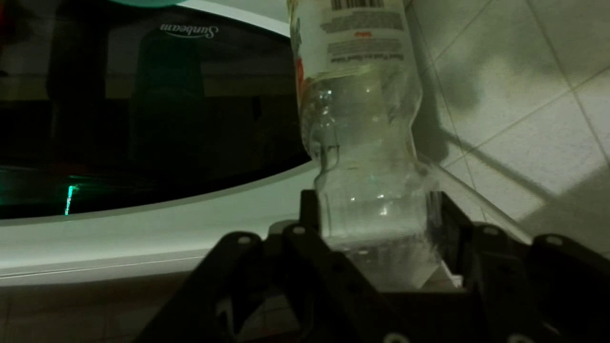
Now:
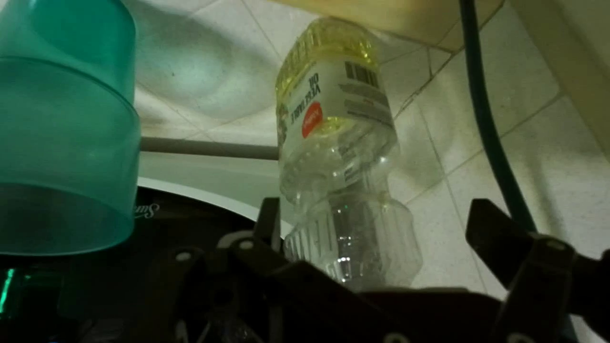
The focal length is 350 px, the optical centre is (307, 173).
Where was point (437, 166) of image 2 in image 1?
out of view
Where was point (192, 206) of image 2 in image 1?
[250, 34]
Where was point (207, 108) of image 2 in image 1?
out of view
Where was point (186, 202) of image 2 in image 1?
[243, 29]
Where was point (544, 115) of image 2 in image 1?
out of view
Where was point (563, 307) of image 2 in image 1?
on the gripper
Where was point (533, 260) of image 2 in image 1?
on the gripper
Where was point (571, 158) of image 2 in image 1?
out of view
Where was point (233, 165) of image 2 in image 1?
out of view
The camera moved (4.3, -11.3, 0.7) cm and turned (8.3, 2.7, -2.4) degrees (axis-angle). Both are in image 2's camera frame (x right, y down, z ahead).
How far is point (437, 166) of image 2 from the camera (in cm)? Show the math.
In image 1: out of view, so can't triangulate
Depth by eye ~ 31.4 cm
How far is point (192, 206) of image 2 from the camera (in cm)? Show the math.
In image 1: (250, 34)
Lens distortion: small
With the camera's turn undone = (250, 34) rotated by (-8.3, -2.7, 2.4) degrees = (241, 87)
Shift in y = 87 - 206 = -119 px
Pixels from centre = 87 - 173 = -86 px
Depth = (focal length * move down - pixels from centre * move ahead) / shift = (350 * (-11.3) - (-86) * 0.7) / (-119) = (-3955 - (-60.2)) / (-119) = -3894.8 / (-119) = 32.7 cm
